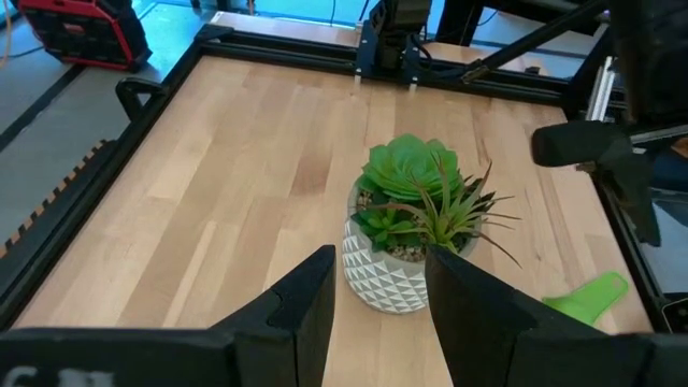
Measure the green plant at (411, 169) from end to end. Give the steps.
True size ~ 8.8 cm
Edge pixels: (369, 160), (462, 180)
Size in pixels = sqrt((462 - 369)**2 + (180 - 160)**2) = 95 px
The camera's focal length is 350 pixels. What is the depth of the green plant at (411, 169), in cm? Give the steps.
Distance from the camera = focal length * true size / size in pixels = 350 * 8.8 / 95 = 32.4 cm
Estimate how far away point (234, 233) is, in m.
0.447
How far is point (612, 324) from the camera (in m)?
0.417
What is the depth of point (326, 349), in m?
0.087
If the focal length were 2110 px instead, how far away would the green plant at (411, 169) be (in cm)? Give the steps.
Distance from the camera = focal length * true size / size in pixels = 2110 * 8.8 / 95 = 195.5 cm
